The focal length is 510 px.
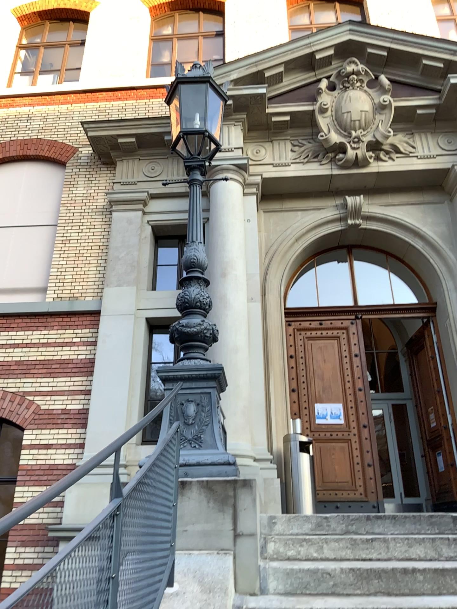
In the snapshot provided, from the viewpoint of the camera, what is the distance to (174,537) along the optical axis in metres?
2.42

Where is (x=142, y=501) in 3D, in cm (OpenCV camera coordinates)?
(-36, 87, 216)

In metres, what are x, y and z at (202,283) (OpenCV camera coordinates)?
(-0.20, -0.12, 3.97)

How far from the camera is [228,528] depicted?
2854 mm

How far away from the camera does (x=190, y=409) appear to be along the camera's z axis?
341cm

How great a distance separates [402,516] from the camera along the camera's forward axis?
333 cm

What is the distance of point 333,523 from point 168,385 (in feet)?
4.71

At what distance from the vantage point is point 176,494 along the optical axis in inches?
117

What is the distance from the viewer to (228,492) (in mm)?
2994

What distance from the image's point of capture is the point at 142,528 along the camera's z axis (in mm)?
2109

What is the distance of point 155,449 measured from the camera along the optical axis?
238cm

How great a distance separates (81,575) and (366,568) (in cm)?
184

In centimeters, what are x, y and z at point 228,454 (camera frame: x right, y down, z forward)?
(1, 99, 320)

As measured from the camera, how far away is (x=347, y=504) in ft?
11.6
